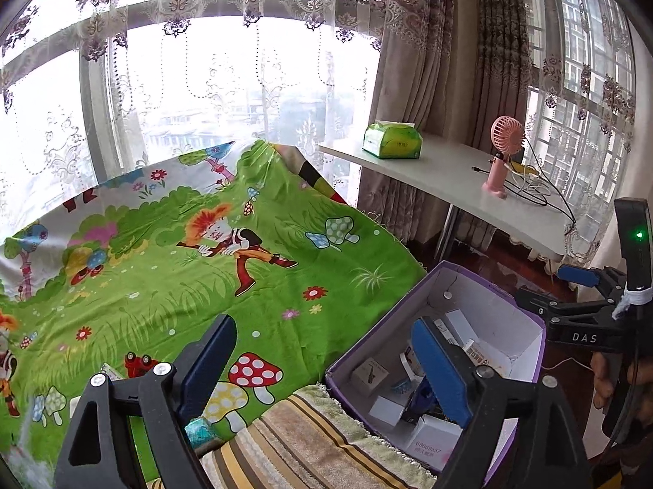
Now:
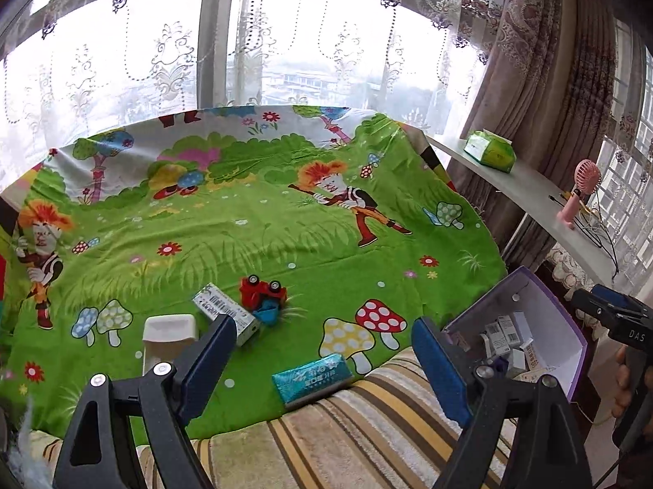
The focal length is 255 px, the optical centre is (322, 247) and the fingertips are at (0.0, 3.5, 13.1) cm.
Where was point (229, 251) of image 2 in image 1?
[124, 327]
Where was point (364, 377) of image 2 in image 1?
[233, 437]
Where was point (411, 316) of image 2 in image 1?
[288, 363]
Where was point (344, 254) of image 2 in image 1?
[220, 308]
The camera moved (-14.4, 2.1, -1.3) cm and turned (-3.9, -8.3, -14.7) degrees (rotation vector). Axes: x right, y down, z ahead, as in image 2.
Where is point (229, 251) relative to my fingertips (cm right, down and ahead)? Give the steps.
Same point in image 1: (124, 327)
Lens distortion: too large to triangulate
Estimated depth ≈ 34.9 cm
Right of the camera ≈ -13.3 cm
Down from the camera ≈ 0.6 cm
Offset = (right, down, depth) - fingertips = (-13.3, 0.6, 34.9) - (0.0, 3.5, 13.1) = (-13.3, -2.9, 21.8) cm
Between the fingers? no
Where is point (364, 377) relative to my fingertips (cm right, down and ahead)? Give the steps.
Same point in image 1: (233, 437)
Lens distortion: too large to triangulate
Estimated depth ≈ 22.7 cm
Right of the camera ≈ 4.1 cm
Down from the camera ≈ 12.9 cm
Offset = (right, down, depth) - fingertips = (4.1, 12.9, 22.7) - (0.0, 3.5, 13.1) = (4.1, 9.4, 9.6) cm
Between the fingers? no
